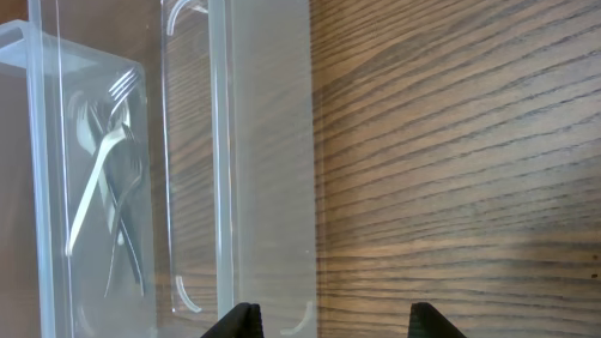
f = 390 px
Out of point x=368, y=152 and point x=96, y=73, which is closer in? point x=368, y=152
Distance of point x=562, y=225 from the lens? Answer in inches. about 7.2 inches
Which is nearer to us in this shot, point x=566, y=301 or point x=92, y=4? point x=566, y=301
How far from the camera would you say point x=285, y=31 is? Answer in inches. about 11.2 inches
How much distance lies between point x=92, y=4 and point x=562, y=225, point to point? Answer in inches. about 14.1 inches
